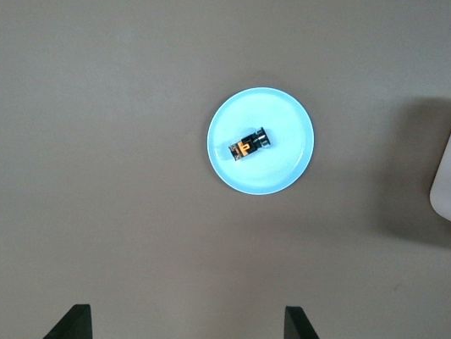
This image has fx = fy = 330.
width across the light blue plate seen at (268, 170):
18.6 centimeters.
